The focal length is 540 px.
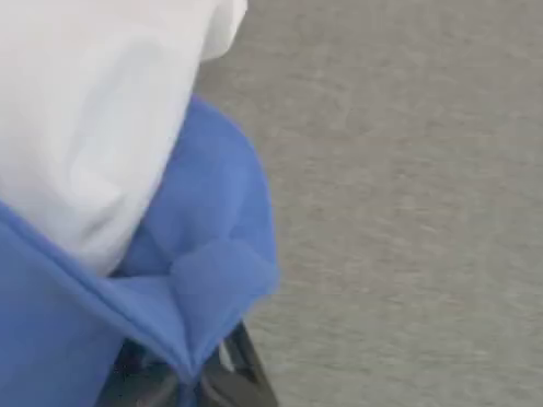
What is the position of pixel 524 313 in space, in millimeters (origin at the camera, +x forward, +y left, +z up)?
(173, -73, -33)

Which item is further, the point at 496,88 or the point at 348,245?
the point at 496,88

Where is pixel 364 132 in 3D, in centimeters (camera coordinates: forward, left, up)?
(17.1, -2.6, 2.1)

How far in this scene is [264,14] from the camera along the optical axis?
174 millimetres

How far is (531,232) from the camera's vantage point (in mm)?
182

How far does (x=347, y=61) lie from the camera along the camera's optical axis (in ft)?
0.58

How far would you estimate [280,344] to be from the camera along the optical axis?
5.59 inches

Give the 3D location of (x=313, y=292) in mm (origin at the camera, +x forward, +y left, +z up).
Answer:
(149, -11, -24)

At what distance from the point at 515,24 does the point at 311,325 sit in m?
0.13

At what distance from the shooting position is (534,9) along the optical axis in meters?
0.21

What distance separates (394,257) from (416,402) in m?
0.04

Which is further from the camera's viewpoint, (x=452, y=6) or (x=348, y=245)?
(x=452, y=6)

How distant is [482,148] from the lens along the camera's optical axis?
184 mm

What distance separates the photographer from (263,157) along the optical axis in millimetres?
157

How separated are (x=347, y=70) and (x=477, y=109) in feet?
0.15

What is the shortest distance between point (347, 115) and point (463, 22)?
0.195 ft

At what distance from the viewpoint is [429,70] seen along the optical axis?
0.19 m

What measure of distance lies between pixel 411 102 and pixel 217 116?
0.06 metres

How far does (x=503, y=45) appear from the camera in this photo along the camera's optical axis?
0.660ft
